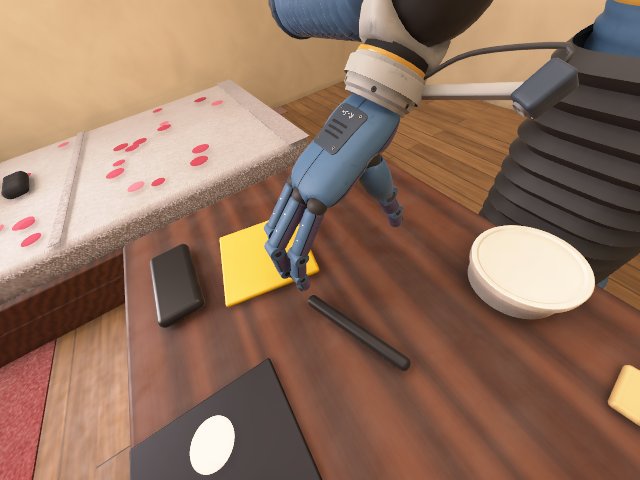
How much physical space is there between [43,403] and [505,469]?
1.689 m

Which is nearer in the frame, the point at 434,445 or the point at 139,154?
the point at 434,445

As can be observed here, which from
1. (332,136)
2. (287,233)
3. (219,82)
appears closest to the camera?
(332,136)

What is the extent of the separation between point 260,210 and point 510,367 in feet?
1.285

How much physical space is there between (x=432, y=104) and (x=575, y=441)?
2.644 m

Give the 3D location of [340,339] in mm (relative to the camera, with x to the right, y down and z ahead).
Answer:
(23, 111, 274)

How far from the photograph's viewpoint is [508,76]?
1.917 meters

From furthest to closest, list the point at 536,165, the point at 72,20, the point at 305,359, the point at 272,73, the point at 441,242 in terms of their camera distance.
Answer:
1. the point at 272,73
2. the point at 72,20
3. the point at 536,165
4. the point at 441,242
5. the point at 305,359

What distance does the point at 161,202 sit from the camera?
119.5cm

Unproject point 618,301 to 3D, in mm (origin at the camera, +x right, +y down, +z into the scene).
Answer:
(309, 64, 255)

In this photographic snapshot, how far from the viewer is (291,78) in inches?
105.82

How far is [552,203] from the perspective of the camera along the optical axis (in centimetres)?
52.6

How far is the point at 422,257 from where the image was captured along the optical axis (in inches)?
12.78

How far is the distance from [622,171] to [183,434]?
72.8 cm

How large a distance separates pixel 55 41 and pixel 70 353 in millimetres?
2129

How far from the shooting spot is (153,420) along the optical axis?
251 mm

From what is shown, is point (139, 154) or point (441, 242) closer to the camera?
point (441, 242)

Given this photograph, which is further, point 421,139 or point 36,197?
point 421,139

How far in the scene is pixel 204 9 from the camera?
202.4 centimetres

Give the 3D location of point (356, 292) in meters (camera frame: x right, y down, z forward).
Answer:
(0.046, 0.065, 0.307)

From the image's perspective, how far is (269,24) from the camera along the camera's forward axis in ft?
7.559

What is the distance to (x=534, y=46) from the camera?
0.474ft

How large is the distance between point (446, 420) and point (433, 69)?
284 millimetres
